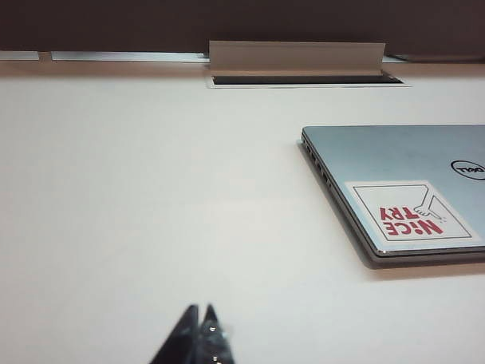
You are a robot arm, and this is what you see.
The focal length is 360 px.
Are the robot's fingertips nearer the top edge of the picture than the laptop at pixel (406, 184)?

No.

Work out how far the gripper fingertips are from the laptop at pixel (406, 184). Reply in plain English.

Roughly 13.2 inches.

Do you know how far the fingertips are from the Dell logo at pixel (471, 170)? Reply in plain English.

It's 16.3 inches.

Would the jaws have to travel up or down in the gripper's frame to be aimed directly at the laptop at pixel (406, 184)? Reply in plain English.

Move down.

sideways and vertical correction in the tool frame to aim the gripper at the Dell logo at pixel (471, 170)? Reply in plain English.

It's 10.5 inches right and 4.5 inches down.

